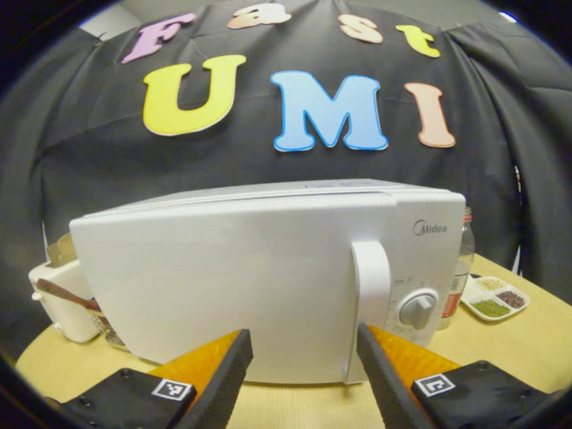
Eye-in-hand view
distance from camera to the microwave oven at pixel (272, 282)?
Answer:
Its depth is about 0.164m.
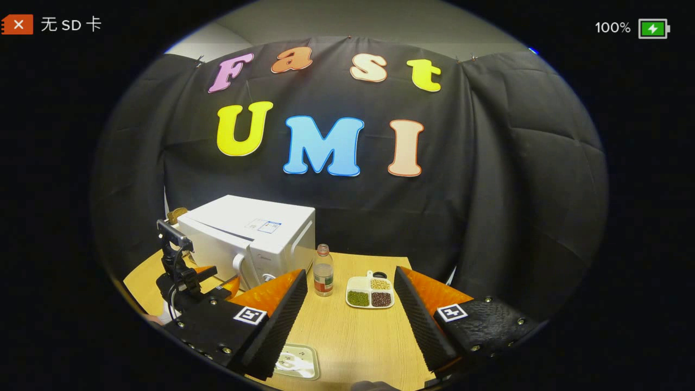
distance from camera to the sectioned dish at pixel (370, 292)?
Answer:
Its depth is about 0.483m.
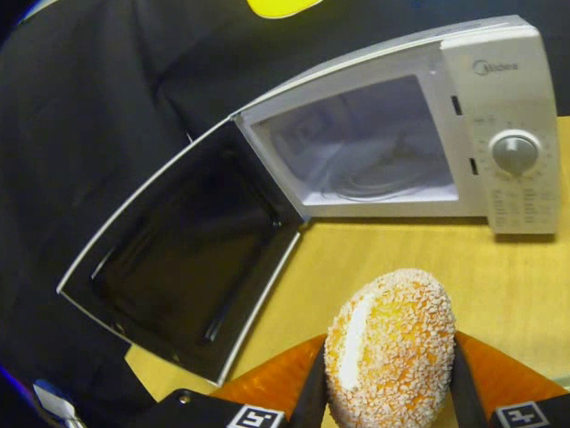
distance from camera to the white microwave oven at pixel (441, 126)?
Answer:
Its depth is about 0.237m.
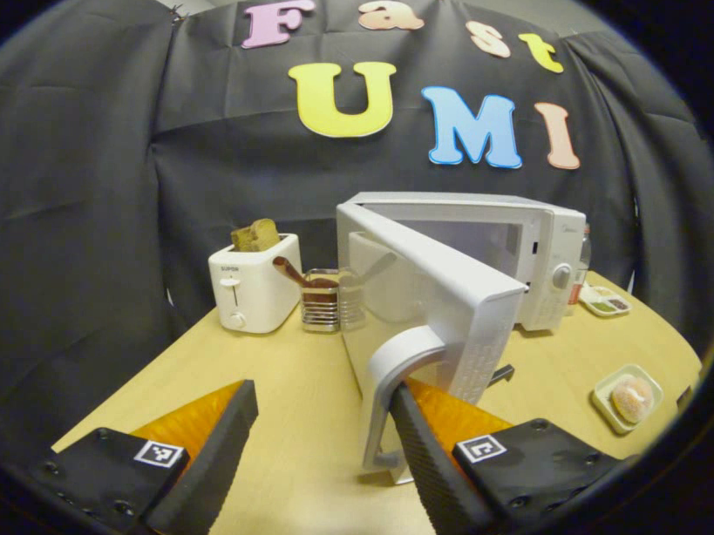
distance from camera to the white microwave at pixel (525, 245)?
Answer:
Its depth is about 0.420m.
